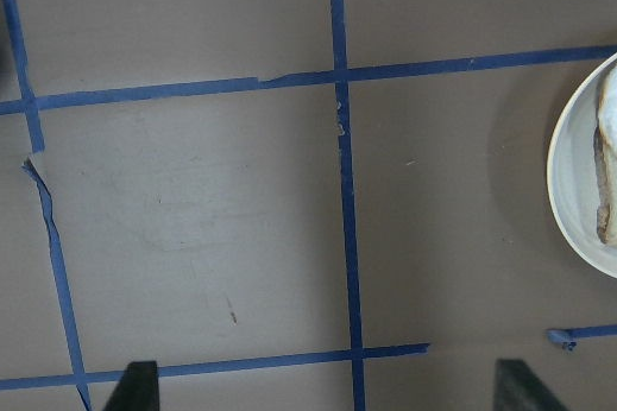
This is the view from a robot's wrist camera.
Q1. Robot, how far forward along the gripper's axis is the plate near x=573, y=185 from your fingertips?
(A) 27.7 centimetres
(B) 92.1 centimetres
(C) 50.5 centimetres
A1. A

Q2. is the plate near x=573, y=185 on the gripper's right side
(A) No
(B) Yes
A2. B

